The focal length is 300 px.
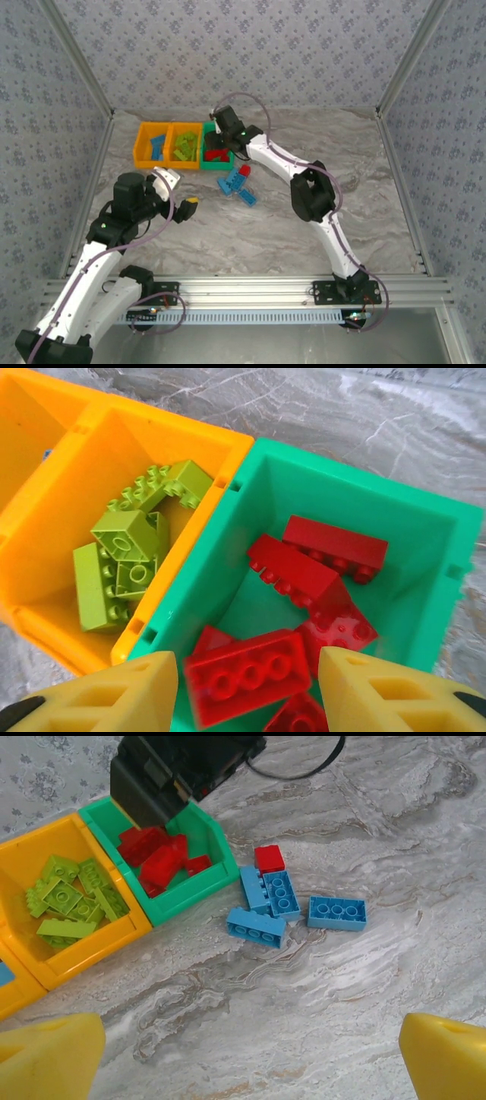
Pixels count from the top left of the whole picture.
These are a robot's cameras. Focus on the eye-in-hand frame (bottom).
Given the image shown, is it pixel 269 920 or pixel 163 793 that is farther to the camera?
pixel 269 920

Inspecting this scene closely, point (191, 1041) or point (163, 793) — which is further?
point (191, 1041)

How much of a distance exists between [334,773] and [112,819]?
37.7 cm

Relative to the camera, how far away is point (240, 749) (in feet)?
0.701

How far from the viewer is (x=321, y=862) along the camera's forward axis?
410 millimetres

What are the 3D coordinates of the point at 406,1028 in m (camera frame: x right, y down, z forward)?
(0.049, 0.034, 0.090)

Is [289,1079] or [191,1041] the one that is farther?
[191,1041]

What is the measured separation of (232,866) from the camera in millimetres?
358

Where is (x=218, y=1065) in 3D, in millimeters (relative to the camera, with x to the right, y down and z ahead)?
(-26, 138, 278)

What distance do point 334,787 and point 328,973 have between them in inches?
13.18

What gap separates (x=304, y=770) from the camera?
1.738 feet

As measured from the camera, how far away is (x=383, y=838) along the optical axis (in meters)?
0.429

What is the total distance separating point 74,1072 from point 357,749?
65.5 centimetres

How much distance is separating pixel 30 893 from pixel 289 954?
327 mm

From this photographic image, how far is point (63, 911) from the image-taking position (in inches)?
13.74

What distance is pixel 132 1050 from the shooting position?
289mm

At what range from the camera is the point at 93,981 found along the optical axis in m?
0.330
